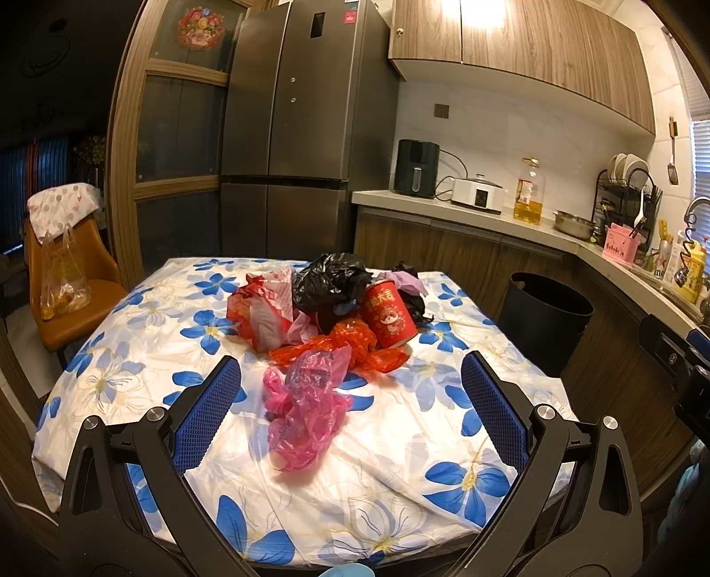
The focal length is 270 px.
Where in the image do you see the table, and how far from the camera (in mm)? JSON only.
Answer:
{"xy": [400, 444], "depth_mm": 243}

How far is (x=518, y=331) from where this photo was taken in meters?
0.471

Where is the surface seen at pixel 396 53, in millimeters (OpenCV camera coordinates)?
(220, -1140, 971)

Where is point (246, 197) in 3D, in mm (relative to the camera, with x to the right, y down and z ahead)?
(-507, -408, 1184)

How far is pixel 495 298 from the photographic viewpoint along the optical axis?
1017 millimetres

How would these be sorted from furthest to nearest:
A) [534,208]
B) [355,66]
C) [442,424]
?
[534,208], [355,66], [442,424]

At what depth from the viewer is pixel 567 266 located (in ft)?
2.759

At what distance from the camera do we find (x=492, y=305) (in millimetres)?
1033

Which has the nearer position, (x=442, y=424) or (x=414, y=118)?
(x=442, y=424)

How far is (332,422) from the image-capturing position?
212 millimetres

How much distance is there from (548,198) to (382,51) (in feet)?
3.958

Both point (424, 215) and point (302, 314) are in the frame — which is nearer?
point (302, 314)

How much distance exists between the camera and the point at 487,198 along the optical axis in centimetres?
110.2

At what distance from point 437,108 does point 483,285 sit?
107.7 centimetres

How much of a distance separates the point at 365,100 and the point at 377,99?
0.165m

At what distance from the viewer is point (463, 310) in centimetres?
54.2

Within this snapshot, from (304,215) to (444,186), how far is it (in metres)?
0.757

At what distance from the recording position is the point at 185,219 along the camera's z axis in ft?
3.816
